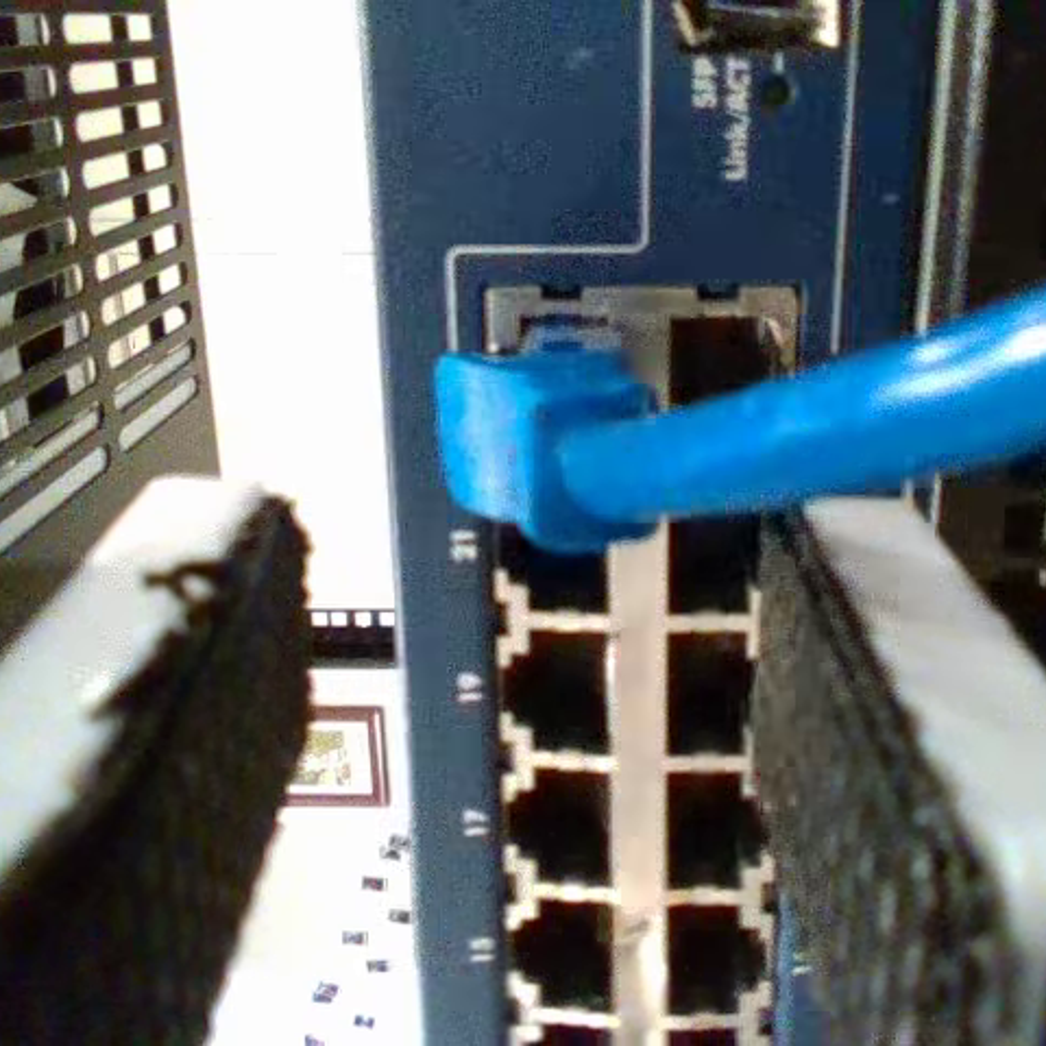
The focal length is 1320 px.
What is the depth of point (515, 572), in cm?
11.7
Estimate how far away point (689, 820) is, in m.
0.128
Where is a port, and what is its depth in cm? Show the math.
Position in the image: (709, 663)
Edge pixels: (708, 635), (712, 752)
Size in pixels = √((712 − 708)² + (752 − 635)²) = 117 px
True size ≈ 1.1 cm
Depth = focal length × true size ÷ size in pixels = 1320 × 1.1 ÷ 117 = 12.4 cm
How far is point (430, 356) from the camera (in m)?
0.110
